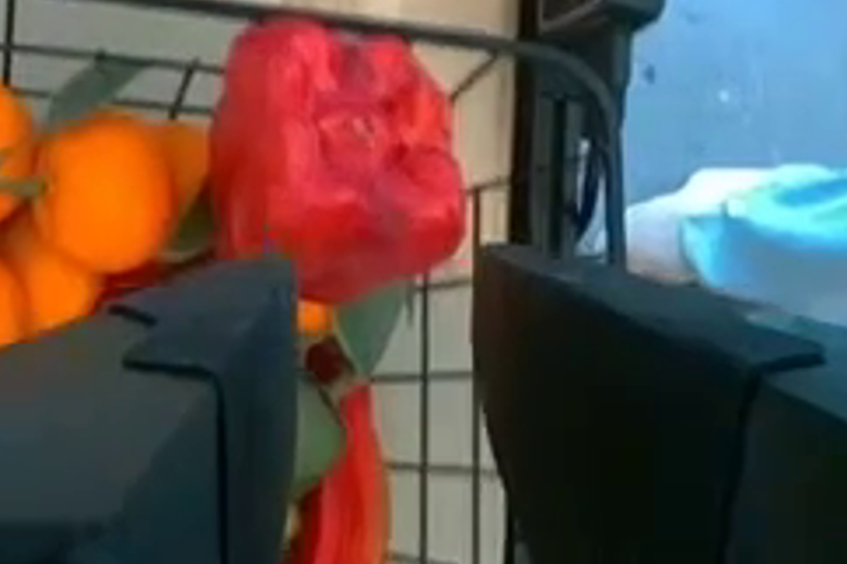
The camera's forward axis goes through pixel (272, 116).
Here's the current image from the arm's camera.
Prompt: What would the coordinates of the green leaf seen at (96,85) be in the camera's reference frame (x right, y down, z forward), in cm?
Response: -4.8, -0.9, 31.0

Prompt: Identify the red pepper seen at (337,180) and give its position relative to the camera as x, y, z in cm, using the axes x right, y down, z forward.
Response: 1.6, 1.5, 27.5

